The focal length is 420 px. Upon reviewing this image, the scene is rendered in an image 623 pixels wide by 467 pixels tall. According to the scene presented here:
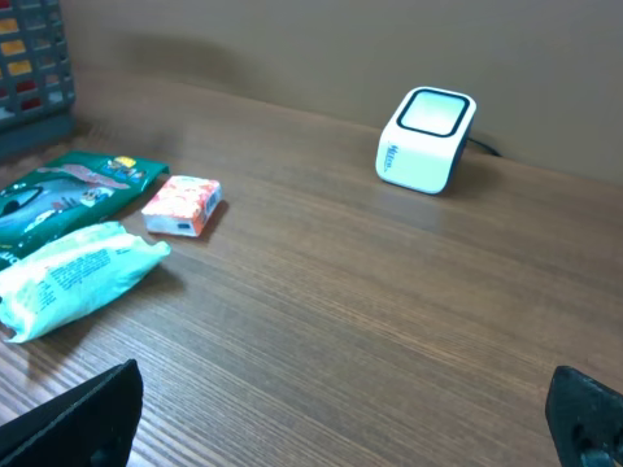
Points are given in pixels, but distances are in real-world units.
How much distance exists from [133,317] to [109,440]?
0.875 ft

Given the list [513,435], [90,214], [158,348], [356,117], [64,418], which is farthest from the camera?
[356,117]

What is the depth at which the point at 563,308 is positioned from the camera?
341 millimetres

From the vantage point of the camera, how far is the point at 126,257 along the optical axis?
35.2cm

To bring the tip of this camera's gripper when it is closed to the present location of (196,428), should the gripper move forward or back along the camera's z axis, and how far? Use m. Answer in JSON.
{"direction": "forward", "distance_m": 0.165}

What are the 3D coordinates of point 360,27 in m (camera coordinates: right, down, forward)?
(0.070, -0.293, 0.593)

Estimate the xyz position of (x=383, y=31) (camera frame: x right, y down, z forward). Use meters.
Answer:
(0.102, -0.283, 0.580)

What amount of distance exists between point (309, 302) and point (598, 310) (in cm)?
24.6

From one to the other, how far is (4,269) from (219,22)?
1.796 ft

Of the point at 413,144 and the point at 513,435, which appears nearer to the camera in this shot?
the point at 513,435

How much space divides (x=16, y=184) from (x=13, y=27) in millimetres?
217

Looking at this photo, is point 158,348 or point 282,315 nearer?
point 158,348

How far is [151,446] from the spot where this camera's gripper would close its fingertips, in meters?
0.21

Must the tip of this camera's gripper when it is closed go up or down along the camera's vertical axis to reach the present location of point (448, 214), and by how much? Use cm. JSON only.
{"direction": "up", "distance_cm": 5.5}

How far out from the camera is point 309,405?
0.889 ft

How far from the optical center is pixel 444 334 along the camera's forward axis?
0.32 metres

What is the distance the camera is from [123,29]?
32.74 inches

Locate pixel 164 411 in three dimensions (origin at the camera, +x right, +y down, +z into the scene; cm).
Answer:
(-9.1, 11.1, 26.9)

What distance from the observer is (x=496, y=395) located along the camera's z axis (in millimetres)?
275

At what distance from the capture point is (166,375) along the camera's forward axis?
291mm

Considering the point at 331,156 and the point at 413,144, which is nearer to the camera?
the point at 413,144

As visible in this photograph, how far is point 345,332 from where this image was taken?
0.32 metres

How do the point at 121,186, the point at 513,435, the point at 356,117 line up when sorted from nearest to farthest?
the point at 513,435 → the point at 121,186 → the point at 356,117

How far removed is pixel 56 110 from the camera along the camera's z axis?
1.989 ft

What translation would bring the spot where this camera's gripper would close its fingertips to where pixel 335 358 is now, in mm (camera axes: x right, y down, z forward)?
(10, 55, 206)

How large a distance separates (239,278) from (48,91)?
429mm

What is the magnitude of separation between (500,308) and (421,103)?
28.3 centimetres
